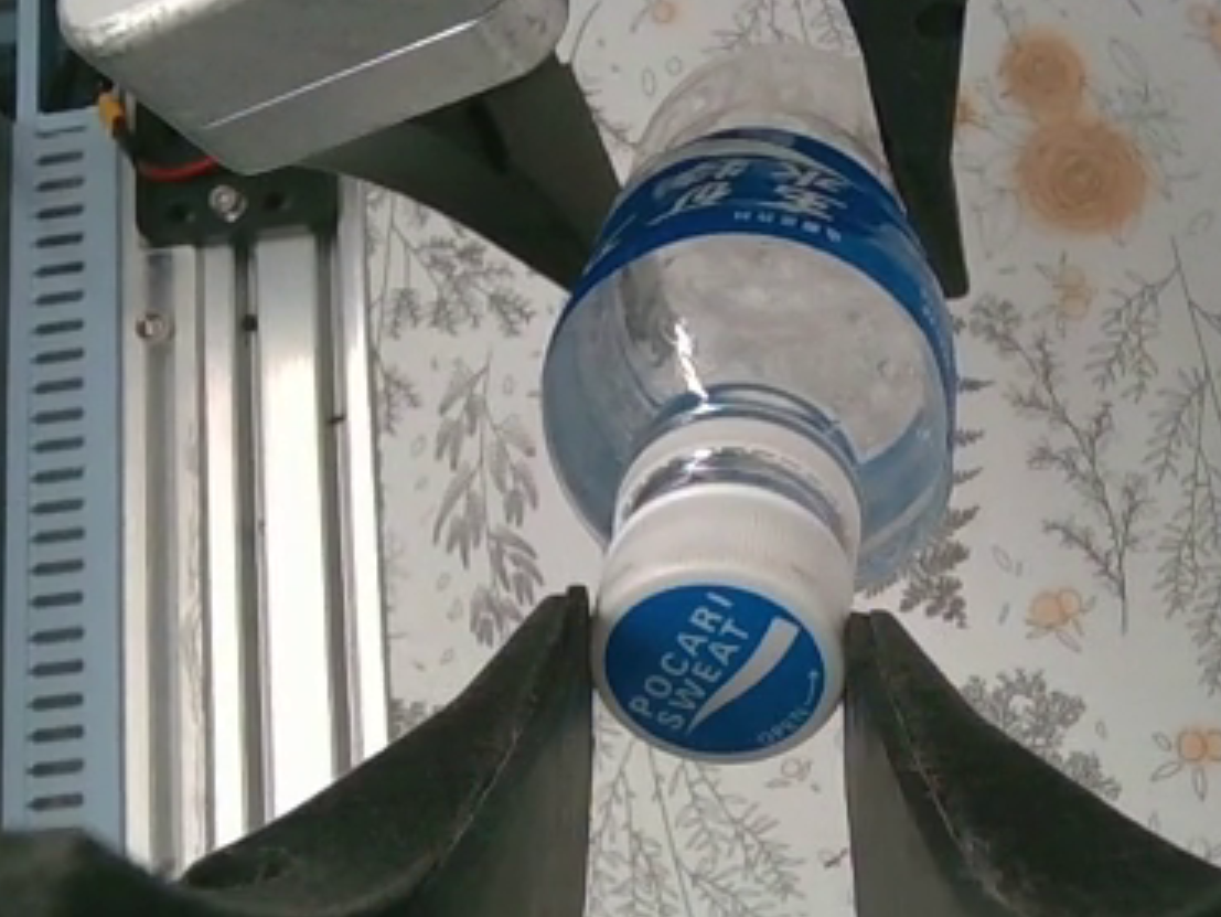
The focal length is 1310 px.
When handing tools across in bottom-to-top image order, which of the white cap at 723,604 or the bottle at 752,349 passes over first?
A. the bottle
B. the white cap
Answer: B. the white cap
Viewing this photo on a small screen that starts at the top and scrolls down, which of the bottle at 752,349 or the white cap at 723,604 comes into view last?
A. the bottle
B. the white cap
Answer: B. the white cap
